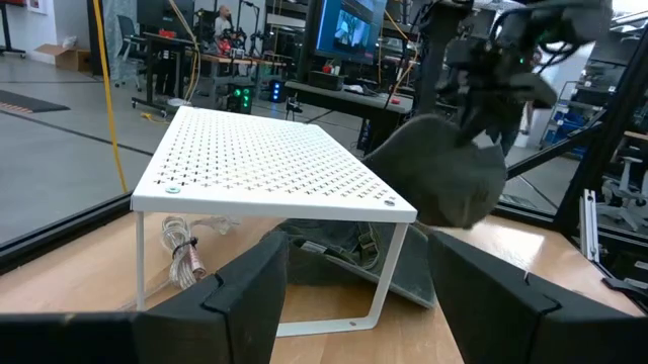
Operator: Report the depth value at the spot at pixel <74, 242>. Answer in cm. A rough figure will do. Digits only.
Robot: 36
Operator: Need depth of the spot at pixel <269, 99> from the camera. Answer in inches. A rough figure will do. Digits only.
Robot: 177
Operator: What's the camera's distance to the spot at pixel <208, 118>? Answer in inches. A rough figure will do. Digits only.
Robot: 17
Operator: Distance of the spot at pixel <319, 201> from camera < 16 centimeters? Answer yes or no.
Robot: no
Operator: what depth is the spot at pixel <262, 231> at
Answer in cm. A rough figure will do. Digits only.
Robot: 46
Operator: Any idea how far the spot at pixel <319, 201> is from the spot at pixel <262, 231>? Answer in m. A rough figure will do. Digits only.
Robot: 0.23
